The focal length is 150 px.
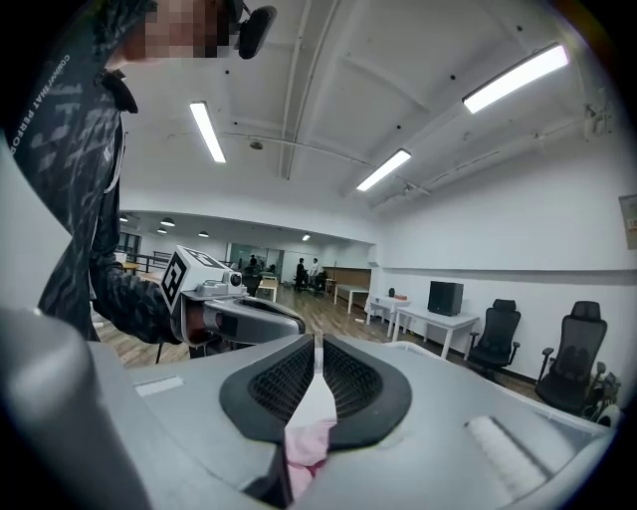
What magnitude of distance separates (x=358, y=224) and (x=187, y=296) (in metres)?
4.038

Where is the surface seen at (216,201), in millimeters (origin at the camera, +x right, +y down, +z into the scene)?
(-2293, -1313, 2894)

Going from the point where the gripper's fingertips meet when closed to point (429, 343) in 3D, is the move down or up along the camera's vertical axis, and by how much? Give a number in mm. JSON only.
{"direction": "down", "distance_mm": 1523}

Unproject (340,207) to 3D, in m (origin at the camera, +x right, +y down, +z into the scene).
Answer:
(0.576, -1.343, 3.727)

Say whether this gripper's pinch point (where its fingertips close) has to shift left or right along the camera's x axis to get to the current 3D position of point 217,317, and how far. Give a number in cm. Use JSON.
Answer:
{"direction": "left", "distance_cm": 9.6}

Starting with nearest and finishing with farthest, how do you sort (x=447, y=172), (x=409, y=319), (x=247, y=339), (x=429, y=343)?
(x=247, y=339), (x=447, y=172), (x=429, y=343), (x=409, y=319)

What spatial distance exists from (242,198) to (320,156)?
1934 mm

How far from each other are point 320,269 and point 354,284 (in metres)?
1.357

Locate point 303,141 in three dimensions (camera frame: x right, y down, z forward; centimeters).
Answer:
(-25.6, -196.4, 212.7)

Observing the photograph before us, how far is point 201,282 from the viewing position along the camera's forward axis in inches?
6.04

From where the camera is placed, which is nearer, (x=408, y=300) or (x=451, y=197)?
(x=451, y=197)

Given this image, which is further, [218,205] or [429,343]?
[218,205]

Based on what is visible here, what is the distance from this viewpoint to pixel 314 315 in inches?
145.02

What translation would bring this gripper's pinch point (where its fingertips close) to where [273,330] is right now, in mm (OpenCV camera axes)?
(-33, 9, 16)

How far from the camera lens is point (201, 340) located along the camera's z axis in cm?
13.5

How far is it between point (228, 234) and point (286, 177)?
288.6 centimetres

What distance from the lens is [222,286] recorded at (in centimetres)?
17.0

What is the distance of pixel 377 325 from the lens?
3.303 m

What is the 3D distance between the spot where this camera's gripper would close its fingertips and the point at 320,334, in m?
2.880

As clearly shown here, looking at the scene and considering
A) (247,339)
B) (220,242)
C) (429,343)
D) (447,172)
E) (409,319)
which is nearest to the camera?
(247,339)

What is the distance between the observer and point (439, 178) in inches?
76.78

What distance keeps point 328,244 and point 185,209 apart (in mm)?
4543

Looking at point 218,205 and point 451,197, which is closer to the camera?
point 451,197

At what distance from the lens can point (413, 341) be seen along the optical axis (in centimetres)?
241.0

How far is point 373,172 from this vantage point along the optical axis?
80.20 inches

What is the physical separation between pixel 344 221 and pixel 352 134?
204.6cm

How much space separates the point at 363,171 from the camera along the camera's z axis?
9.194 feet
